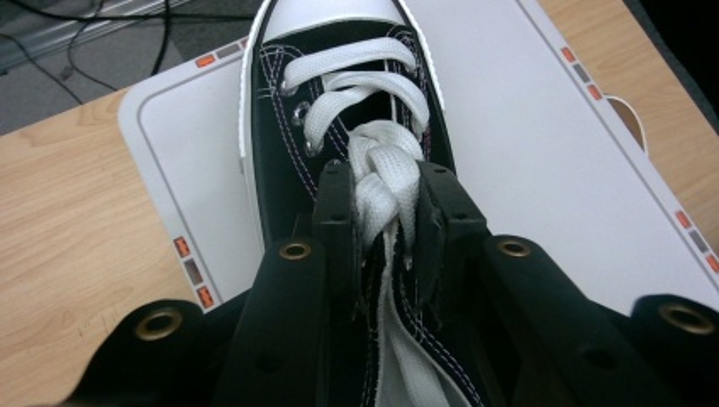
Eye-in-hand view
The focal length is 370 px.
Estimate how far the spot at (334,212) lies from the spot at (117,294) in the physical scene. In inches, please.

13.0

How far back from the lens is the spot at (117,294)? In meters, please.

0.328

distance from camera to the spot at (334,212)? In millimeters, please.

87

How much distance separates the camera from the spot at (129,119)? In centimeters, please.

19.1

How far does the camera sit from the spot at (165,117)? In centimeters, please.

19.3

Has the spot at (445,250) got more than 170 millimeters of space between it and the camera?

no

